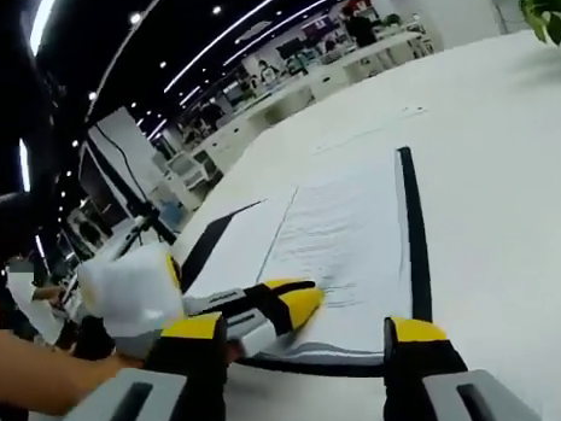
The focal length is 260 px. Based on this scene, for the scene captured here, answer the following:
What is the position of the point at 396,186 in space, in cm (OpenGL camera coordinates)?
(13.8, 2.9, -28.3)

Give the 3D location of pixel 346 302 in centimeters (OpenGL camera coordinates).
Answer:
(5.6, -7.9, -20.3)

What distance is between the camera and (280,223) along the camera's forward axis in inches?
15.15

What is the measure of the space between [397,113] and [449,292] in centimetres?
42.4

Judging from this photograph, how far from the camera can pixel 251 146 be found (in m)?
1.09

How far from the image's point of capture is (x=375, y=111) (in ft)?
1.79

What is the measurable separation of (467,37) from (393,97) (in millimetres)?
2295

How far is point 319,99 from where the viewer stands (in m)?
2.24

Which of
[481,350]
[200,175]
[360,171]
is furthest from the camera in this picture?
[200,175]

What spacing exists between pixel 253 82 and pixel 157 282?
612.3 centimetres

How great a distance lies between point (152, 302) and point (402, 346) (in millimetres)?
146

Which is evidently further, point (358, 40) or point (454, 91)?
point (358, 40)

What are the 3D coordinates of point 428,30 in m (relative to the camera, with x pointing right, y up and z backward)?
(1.541, 1.941, -1.871)

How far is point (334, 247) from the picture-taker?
0.27 metres

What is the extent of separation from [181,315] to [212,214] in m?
0.54

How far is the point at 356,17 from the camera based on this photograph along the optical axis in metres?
3.23

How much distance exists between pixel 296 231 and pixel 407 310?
198 mm

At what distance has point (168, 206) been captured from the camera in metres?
3.81

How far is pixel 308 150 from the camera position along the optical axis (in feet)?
1.98

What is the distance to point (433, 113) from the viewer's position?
0.38 metres

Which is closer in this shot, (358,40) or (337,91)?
(337,91)

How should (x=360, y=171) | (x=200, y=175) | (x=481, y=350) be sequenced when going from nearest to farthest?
(x=481, y=350) < (x=360, y=171) < (x=200, y=175)

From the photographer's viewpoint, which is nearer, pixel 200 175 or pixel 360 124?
pixel 360 124
